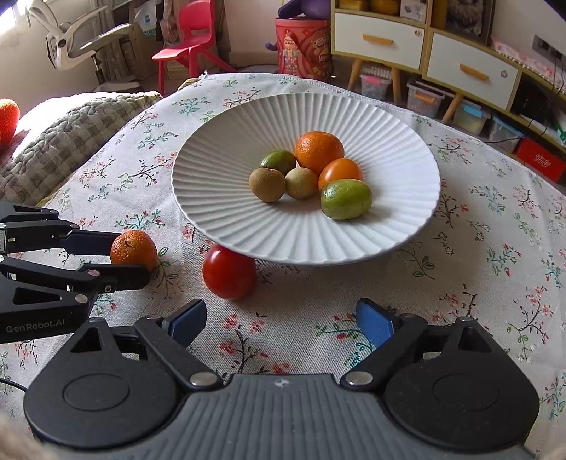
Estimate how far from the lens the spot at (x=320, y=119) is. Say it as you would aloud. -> twenty-four centimetres
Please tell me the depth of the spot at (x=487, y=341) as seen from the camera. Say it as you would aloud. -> six centimetres
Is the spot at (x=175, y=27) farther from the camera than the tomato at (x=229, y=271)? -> yes
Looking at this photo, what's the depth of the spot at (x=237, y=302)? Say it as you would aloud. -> seventeen centimetres
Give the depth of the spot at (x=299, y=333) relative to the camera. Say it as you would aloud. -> fifteen centimetres
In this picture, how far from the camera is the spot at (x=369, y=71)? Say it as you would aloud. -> ninety-one centimetres
